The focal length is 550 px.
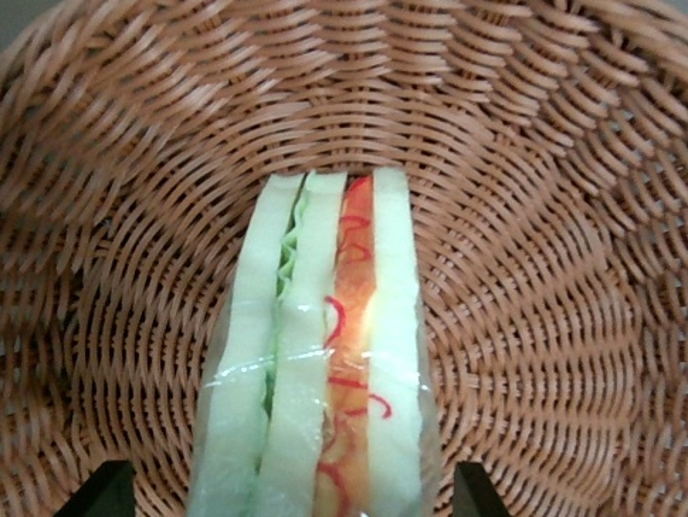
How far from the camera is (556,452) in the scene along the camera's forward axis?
203mm

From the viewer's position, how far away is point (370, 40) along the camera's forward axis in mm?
190

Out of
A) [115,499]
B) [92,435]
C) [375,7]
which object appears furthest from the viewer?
[92,435]

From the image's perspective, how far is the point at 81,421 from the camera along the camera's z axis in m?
0.200

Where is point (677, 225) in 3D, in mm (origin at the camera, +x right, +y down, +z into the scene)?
(113, -11, 187)

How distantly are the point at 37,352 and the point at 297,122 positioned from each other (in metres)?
0.124

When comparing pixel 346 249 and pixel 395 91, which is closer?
pixel 346 249

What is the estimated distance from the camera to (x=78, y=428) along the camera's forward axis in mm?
200

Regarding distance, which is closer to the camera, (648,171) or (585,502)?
(648,171)

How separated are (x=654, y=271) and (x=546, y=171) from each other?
5.3cm

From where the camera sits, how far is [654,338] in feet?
0.674

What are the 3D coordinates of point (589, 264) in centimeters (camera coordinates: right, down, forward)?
(9.1, 0.3, 20.5)

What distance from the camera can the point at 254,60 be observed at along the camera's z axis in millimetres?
191

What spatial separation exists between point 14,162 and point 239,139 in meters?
0.072

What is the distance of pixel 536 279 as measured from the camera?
0.202 metres

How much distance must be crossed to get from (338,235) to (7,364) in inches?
4.80

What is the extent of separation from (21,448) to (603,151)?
0.225 m

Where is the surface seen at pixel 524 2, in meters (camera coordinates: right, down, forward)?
(0.054, -0.077, 0.171)

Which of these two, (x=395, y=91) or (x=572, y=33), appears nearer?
(x=572, y=33)

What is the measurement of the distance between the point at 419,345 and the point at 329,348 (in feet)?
0.078

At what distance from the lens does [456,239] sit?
201mm

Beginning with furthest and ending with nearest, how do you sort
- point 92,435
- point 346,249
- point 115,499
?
point 92,435 > point 346,249 > point 115,499

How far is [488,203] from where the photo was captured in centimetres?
20.1
